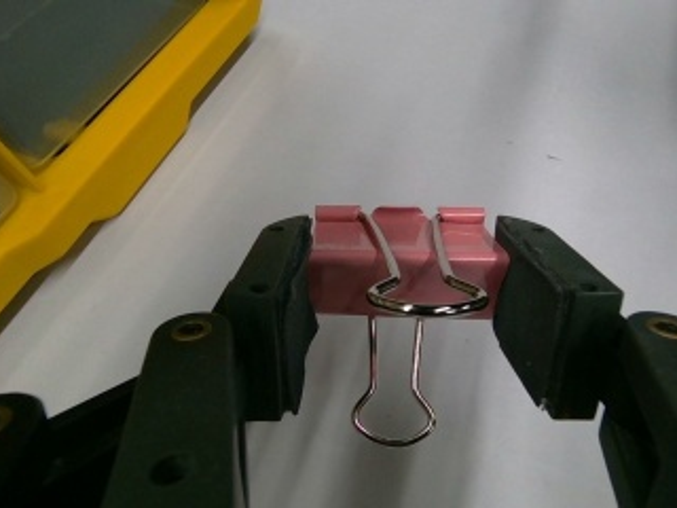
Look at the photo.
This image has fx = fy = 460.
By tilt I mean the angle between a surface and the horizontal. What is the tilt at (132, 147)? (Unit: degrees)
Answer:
89
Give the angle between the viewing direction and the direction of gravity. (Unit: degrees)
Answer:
30
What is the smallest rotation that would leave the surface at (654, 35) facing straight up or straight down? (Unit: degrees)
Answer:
0
